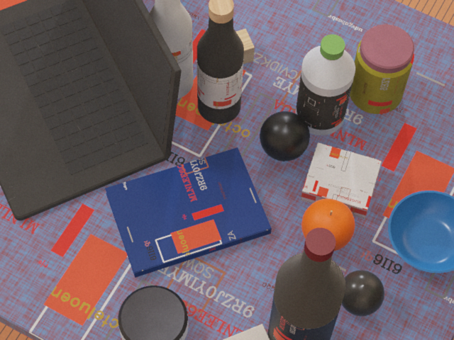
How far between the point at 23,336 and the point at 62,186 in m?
0.821

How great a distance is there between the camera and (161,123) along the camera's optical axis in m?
1.392

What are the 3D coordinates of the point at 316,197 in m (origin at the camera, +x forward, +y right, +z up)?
(1.397, 0.116, -0.035)

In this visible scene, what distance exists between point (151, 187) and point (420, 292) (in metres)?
0.371

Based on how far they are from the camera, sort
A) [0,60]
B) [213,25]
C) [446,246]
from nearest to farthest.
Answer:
1. [213,25]
2. [446,246]
3. [0,60]

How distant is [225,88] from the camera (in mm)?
1392

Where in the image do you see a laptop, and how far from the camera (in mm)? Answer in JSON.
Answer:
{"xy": [81, 98], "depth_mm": 1472}

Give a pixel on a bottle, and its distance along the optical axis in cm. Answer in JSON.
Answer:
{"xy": [308, 292], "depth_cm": 112.5}

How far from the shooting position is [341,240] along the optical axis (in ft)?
4.412

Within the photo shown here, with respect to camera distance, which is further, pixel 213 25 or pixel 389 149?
pixel 389 149

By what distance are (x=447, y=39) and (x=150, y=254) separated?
54.0 centimetres

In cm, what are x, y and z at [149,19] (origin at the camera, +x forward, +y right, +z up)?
(130.0, -9.4, 18.2)

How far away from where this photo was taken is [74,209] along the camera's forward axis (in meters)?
1.408

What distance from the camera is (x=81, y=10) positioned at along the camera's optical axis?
1541 millimetres

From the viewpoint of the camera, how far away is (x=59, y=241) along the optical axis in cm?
138.7

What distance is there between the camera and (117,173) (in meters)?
1.420

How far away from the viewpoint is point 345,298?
4.309ft

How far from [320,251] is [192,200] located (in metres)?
0.369
